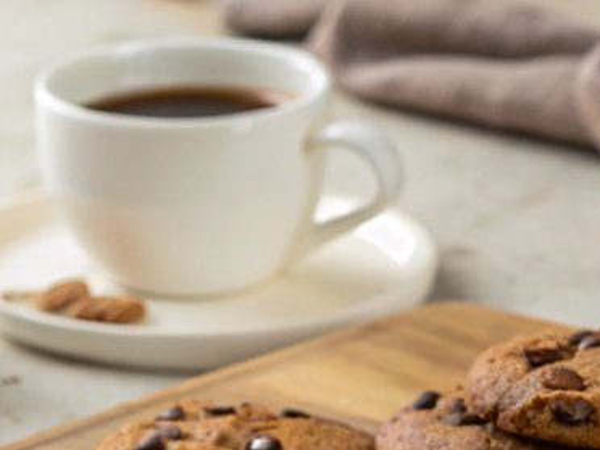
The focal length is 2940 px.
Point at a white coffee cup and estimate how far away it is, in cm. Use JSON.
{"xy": [200, 163], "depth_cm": 95.3}
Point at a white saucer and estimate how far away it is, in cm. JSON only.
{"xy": [189, 323], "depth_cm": 97.1}
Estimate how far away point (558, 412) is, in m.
0.76
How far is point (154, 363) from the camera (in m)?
0.95
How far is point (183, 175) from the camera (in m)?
0.95
